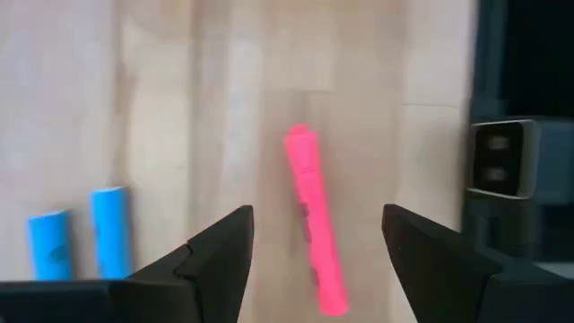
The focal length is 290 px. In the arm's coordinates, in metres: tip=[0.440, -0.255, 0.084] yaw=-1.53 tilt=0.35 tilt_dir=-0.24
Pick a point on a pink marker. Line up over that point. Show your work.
Pink marker: pixel (313, 220)
Spot straight below the gripper: (292, 191)
Error right in the picture ≈ 0.013 m
Error up in the picture ≈ -0.019 m
Picture right, in the arm's axes = (cos(yaw), sin(yaw)) = (cos(-1.53), sin(-1.53)) = (0.041, -0.999)
Picture up, in the arm's axes = (-sin(yaw), cos(yaw)) = (0.999, 0.041)
Move = error right × picture right + error up × picture up = 0.013 × (0.041, -0.999) + (-0.019) × (0.999, 0.041) = (-0.018, -0.014) m
New position = tip + move = (0.440, -0.255) + (-0.018, -0.014) = (0.422, -0.269) m
Length of the move = √((-0.018)² + (-0.014)²) = 0.023 m
Already lined up (within 0.02 m)? 0.023 ≥ 0.02, so no
